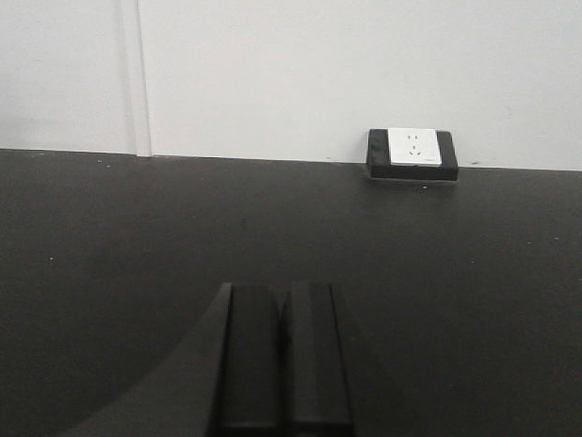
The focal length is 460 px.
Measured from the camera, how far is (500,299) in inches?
18.35

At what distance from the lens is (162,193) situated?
2.283 feet

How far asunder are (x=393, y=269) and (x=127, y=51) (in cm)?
59.3

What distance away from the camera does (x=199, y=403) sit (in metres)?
0.074

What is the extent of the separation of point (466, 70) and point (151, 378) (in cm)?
83.6

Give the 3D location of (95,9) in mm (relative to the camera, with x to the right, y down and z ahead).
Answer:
(-327, -350, 760)

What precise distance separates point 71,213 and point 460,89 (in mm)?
659

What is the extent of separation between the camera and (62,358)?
366 millimetres

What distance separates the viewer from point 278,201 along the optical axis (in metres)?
0.683

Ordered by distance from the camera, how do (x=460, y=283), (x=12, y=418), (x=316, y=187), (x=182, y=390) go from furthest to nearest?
(x=316, y=187) > (x=460, y=283) > (x=12, y=418) > (x=182, y=390)

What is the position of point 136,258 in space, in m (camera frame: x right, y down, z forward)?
(-0.171, 0.044, 0.513)

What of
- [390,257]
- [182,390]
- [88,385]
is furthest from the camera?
[390,257]

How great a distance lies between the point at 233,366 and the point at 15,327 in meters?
0.386

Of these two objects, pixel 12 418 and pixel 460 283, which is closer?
pixel 12 418

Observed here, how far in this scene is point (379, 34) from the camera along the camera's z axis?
2.537 ft

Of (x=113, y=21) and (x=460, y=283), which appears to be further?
(x=113, y=21)

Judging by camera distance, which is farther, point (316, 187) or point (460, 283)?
point (316, 187)

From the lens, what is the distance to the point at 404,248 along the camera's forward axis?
0.559 m

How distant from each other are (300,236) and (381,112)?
368mm

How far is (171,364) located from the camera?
0.282 ft

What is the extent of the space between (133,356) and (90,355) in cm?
3.3

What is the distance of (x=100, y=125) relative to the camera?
851mm

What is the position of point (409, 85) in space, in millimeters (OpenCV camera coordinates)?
(208, -235, 810)
